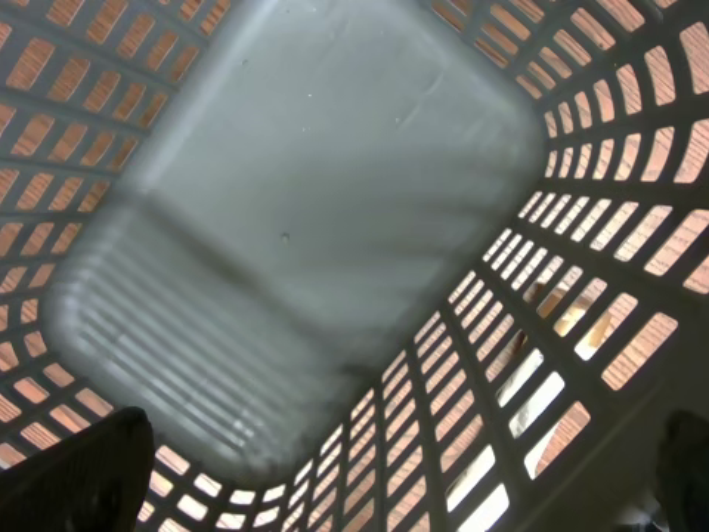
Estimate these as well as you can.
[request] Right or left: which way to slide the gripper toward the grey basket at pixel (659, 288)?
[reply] right
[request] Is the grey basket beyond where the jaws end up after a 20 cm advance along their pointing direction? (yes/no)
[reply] no
